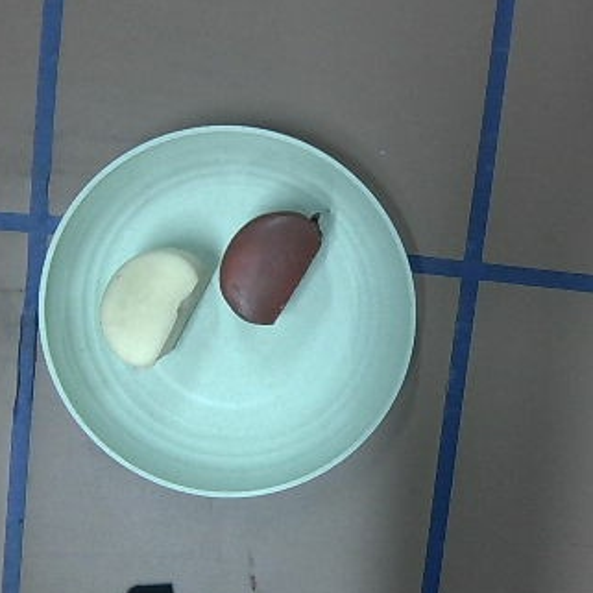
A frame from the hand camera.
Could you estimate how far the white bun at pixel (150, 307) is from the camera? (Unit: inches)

17in or so.

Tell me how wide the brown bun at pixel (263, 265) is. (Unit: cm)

Approximately 4cm.

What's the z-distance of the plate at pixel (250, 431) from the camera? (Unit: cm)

It's 48cm away.

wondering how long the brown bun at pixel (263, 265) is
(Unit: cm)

6cm.

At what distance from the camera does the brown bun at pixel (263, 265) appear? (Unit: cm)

Approximately 44cm.

